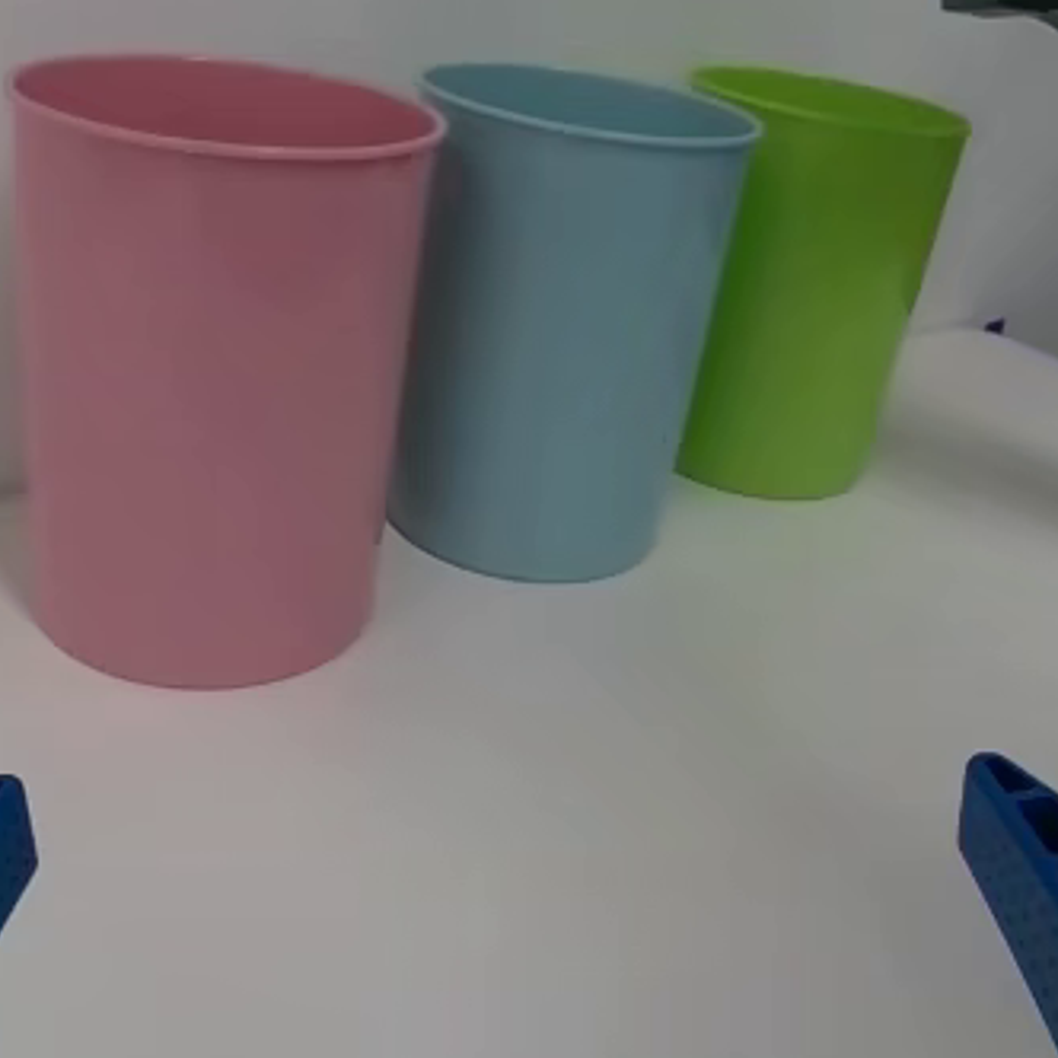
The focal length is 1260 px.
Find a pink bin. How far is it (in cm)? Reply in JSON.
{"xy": [211, 380], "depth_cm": 41.4}
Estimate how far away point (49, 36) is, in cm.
50.7
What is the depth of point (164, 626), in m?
0.462
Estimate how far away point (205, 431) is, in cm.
42.5
